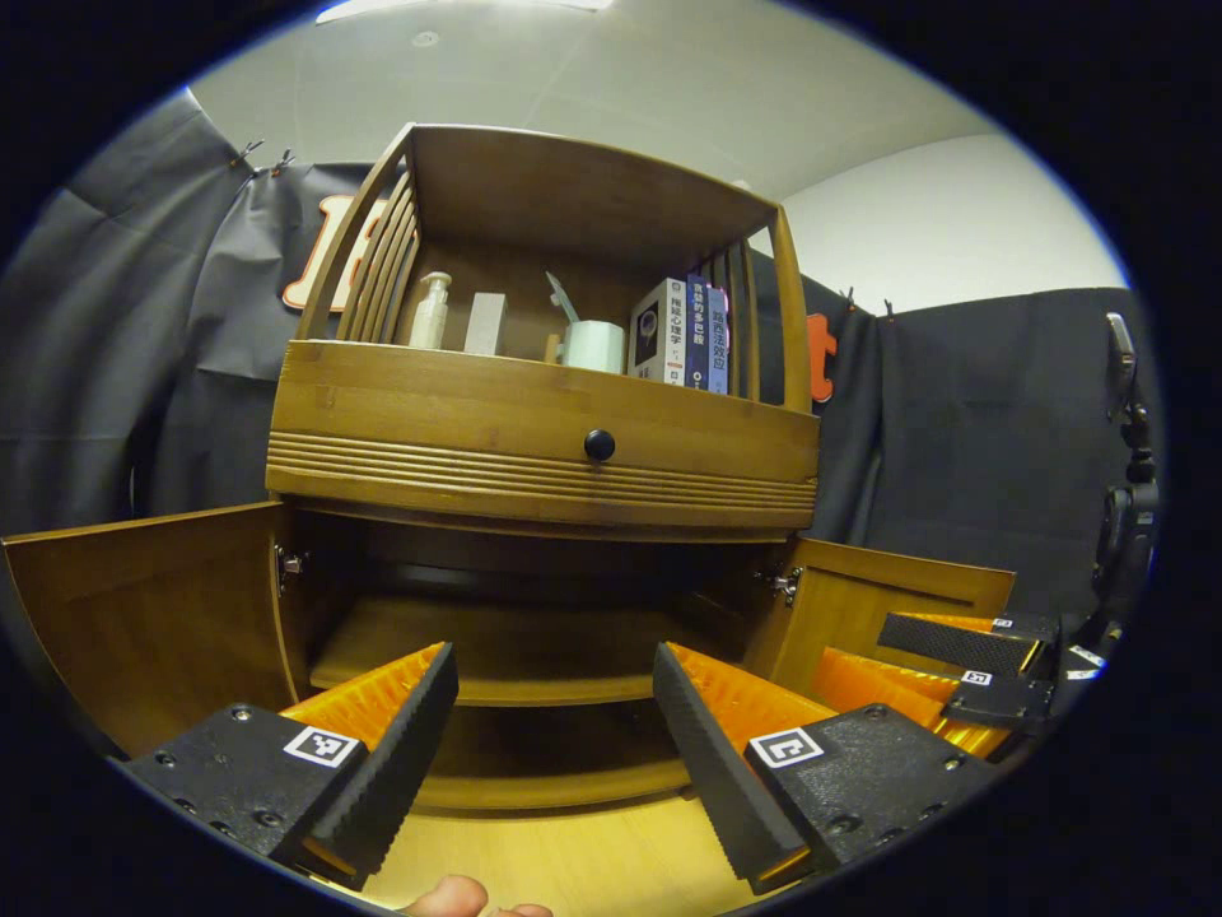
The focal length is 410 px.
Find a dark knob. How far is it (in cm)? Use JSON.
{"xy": [596, 443], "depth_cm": 31.1}
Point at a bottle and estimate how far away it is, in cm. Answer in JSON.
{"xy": [433, 307], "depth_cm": 51.4}
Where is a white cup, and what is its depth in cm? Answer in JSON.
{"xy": [596, 339], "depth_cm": 47.0}
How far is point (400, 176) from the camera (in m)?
0.637
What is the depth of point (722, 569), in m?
0.496
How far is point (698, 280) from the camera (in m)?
0.570
